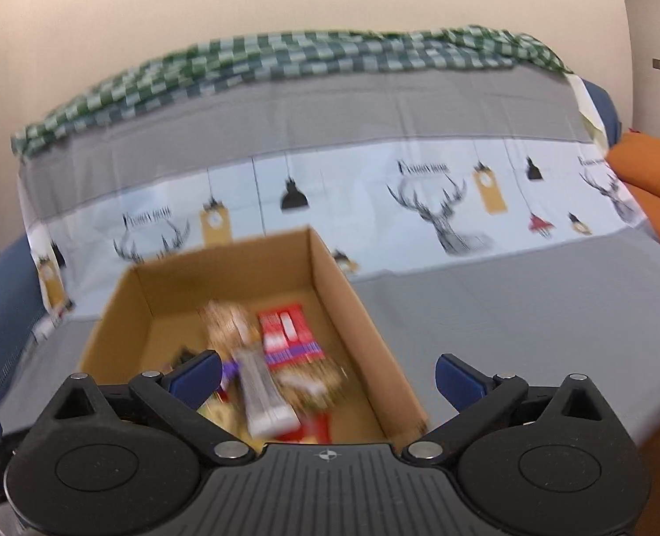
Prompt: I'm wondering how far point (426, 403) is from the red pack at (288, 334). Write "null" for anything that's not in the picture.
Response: 17.9 centimetres

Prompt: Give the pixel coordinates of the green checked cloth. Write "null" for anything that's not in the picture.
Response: (288, 57)

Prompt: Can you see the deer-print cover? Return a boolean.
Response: true

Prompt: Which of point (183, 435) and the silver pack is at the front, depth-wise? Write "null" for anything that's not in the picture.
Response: point (183, 435)

